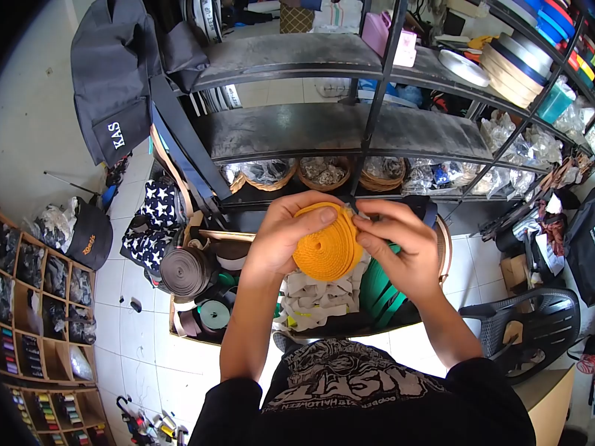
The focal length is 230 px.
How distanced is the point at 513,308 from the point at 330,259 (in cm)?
166.5

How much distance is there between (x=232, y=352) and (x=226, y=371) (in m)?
0.042

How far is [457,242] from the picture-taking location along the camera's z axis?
143.0cm

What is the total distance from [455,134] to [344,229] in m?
0.796

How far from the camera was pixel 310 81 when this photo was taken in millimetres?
2444

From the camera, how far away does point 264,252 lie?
24.0 cm

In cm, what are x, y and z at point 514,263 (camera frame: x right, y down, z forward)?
(167.4, 30.8, 114.8)

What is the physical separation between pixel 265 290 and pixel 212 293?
1.415 feet

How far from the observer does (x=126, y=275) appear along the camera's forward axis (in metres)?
1.469

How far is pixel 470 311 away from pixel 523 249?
0.838m

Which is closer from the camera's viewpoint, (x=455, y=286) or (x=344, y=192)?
(x=344, y=192)

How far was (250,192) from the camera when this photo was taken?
87.8 cm

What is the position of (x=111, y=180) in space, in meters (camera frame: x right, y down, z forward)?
(-2.036, -0.472, 1.844)

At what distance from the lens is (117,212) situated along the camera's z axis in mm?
1767

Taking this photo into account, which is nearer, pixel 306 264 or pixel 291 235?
pixel 291 235

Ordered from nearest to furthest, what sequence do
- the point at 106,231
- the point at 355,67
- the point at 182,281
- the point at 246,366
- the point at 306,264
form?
the point at 306,264 < the point at 246,366 < the point at 355,67 < the point at 182,281 < the point at 106,231

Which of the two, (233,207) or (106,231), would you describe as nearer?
(233,207)

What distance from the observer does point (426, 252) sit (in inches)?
7.75

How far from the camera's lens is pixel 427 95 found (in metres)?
1.860

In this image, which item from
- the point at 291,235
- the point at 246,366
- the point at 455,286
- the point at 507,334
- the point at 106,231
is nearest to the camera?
the point at 291,235

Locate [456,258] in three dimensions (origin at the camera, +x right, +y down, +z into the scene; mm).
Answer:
(1207, 267, 1419)

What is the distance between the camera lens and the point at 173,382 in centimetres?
111.3

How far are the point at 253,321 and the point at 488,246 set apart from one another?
80.42 inches
